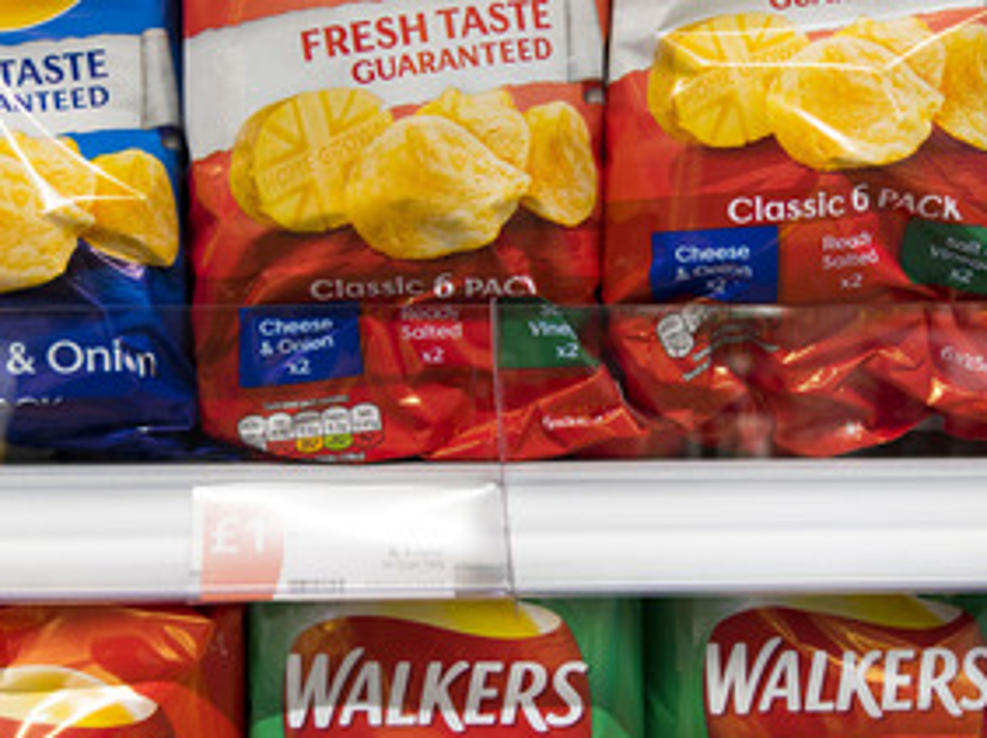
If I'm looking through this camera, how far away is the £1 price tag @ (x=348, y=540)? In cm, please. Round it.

71 cm.

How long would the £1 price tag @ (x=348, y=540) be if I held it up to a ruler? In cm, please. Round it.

12 cm.

